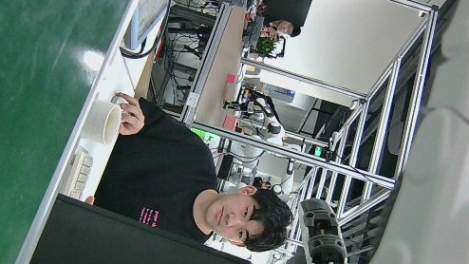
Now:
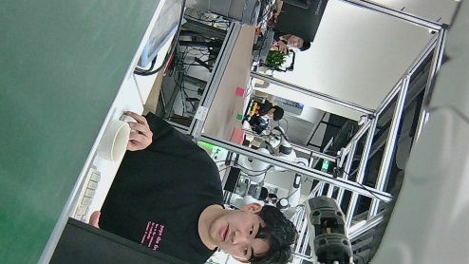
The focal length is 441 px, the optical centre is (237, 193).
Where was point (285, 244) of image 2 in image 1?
[280, 225]
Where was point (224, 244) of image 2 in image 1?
[219, 228]
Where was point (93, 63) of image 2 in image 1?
[85, 13]
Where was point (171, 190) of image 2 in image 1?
[164, 175]
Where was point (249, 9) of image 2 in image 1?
out of view
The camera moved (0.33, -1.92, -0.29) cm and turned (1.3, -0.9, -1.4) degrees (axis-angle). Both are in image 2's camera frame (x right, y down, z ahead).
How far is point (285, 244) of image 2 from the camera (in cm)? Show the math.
In image 1: (280, 225)
Lens distortion: small
Without the rotation = (280, 225) rotated by (-1.3, 0.9, 1.4) degrees = (286, 236)
Parallax in y = 236 - 244 = -8 px, too small to triangulate
Estimated depth ≈ 124.8 cm
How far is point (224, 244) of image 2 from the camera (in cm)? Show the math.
In image 1: (219, 228)
Lens distortion: small
Without the rotation = (219, 228) rotated by (-1.3, 0.9, 1.4) degrees = (225, 238)
Parallax in y = 238 - 244 = -6 px, too small to triangulate
Estimated depth ≈ 133.9 cm
